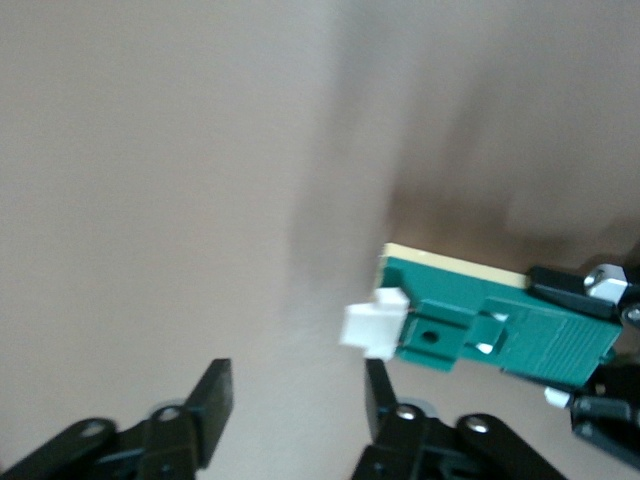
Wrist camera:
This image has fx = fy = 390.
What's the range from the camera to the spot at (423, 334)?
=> About 18.9 cm.
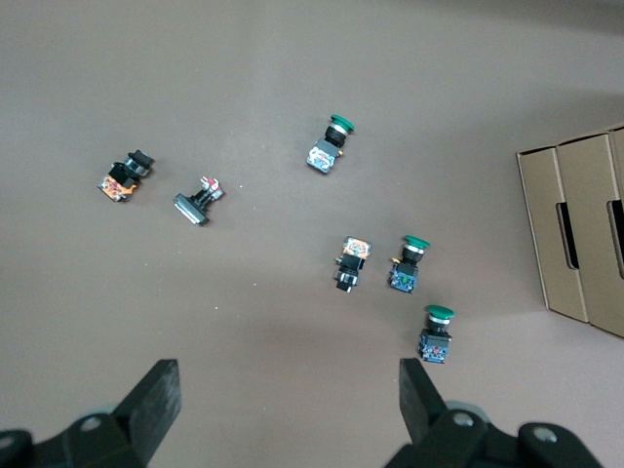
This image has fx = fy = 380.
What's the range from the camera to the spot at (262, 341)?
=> About 55.9 cm.
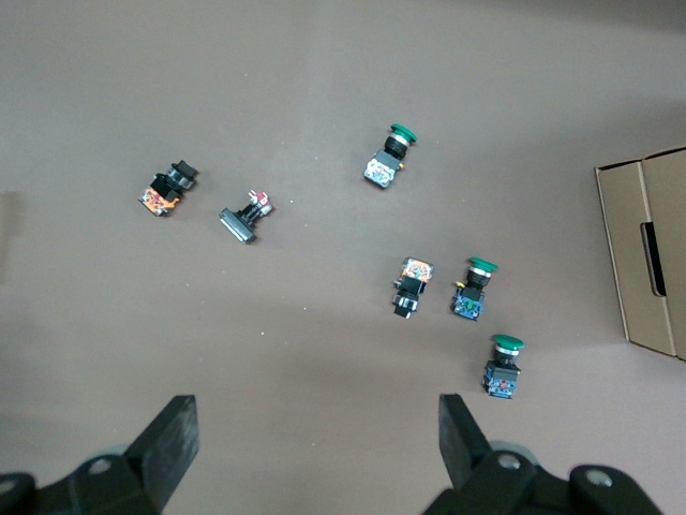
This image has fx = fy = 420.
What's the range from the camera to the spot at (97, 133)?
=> About 55.1 cm.
